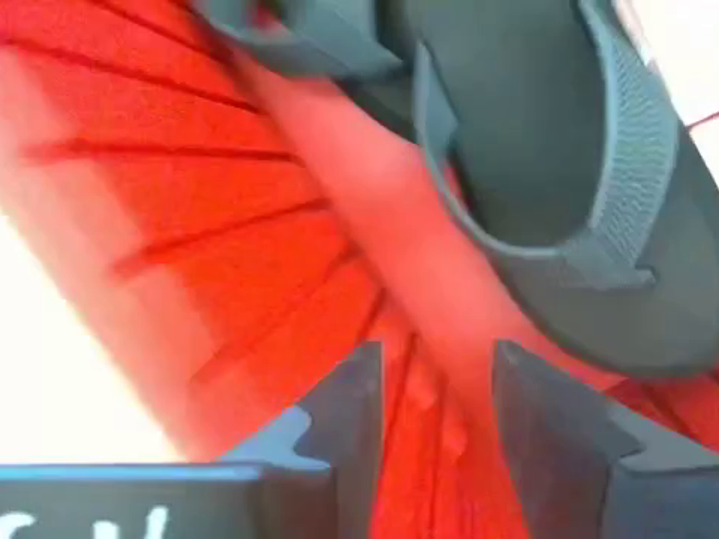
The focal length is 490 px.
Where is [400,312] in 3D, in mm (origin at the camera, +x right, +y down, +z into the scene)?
(22, 22, 249)

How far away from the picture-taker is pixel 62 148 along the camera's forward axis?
126 mm

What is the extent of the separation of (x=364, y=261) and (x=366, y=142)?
0.06m

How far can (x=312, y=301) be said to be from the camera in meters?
0.18

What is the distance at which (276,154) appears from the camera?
0.755ft

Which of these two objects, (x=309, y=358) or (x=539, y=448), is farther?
(x=309, y=358)

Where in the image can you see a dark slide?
(566,195)

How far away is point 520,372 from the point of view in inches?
3.35

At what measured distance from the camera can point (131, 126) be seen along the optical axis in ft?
0.50

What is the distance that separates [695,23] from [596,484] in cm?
22.5

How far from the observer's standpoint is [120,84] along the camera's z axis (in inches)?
6.28

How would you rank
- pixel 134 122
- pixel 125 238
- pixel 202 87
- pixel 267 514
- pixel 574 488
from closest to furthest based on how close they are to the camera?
1. pixel 267 514
2. pixel 574 488
3. pixel 125 238
4. pixel 134 122
5. pixel 202 87

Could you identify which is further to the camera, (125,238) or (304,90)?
(304,90)

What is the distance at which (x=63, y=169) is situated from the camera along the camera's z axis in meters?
0.12

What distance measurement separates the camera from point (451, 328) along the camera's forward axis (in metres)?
0.26

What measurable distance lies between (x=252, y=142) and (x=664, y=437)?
191 mm

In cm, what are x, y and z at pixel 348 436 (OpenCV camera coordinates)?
(-0.1, 2.3, 6.6)
